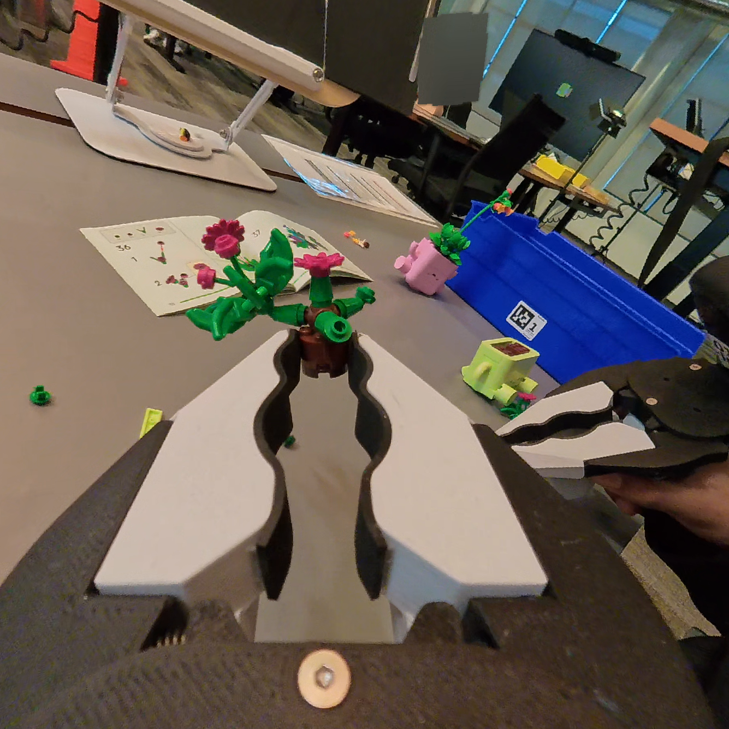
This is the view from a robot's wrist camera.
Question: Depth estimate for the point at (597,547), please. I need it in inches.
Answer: About 2.8 in.

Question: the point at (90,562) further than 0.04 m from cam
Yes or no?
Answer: yes

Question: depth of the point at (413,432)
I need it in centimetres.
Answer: The point at (413,432) sits about 9.3 cm away.

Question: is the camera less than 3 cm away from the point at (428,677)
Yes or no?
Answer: no

